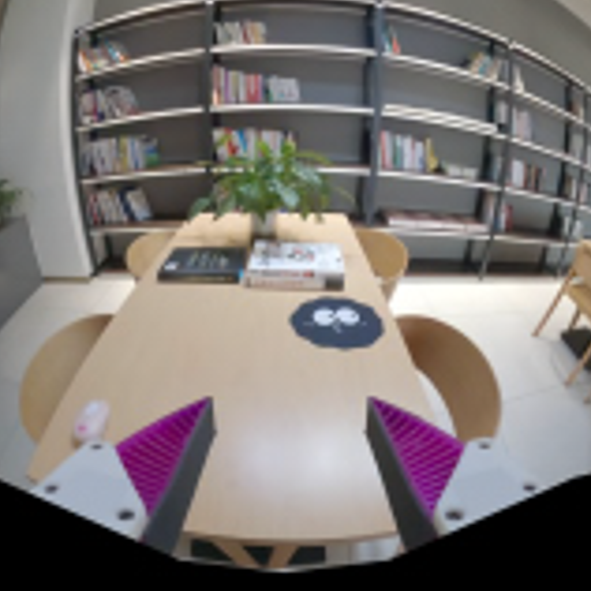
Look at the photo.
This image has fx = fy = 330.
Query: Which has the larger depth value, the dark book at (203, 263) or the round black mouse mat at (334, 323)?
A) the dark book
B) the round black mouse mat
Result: A
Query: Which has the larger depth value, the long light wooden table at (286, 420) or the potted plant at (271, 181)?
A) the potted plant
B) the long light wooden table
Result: A
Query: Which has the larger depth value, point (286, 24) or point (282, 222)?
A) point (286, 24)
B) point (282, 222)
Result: A
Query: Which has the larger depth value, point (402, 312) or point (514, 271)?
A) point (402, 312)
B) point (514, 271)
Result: B
